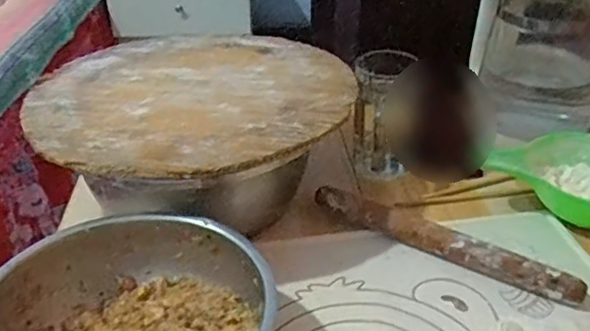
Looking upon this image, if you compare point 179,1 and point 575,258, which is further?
point 179,1

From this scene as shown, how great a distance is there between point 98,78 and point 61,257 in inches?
9.98

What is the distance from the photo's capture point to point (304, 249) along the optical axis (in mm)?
617

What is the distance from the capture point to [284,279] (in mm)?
584

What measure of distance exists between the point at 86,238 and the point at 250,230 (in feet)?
0.635

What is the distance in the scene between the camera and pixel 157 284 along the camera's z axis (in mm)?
556

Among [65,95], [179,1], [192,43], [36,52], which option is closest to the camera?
[65,95]

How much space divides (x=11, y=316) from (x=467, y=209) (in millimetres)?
478

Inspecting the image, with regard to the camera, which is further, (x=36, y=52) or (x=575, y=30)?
(x=36, y=52)

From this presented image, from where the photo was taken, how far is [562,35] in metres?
0.727

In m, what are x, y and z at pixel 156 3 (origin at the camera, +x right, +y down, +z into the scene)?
(-0.426, -0.499, 1.827)

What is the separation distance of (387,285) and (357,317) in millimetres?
51

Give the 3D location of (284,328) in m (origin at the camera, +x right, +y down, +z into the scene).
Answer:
(-0.010, 0.147, 0.535)

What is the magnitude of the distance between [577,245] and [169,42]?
22.02 inches

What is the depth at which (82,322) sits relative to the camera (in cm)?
52.1

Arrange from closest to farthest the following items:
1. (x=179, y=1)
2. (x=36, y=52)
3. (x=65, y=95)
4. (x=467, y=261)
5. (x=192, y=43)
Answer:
1. (x=467, y=261)
2. (x=65, y=95)
3. (x=192, y=43)
4. (x=36, y=52)
5. (x=179, y=1)

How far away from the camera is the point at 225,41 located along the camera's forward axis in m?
0.806

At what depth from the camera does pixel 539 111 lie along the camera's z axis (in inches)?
32.33

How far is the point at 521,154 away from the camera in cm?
69.1

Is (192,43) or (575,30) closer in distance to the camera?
(575,30)

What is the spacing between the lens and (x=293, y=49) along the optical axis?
2.533ft

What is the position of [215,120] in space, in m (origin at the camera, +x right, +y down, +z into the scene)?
(-0.080, -0.045, 0.596)

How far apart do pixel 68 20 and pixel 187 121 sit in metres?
1.117
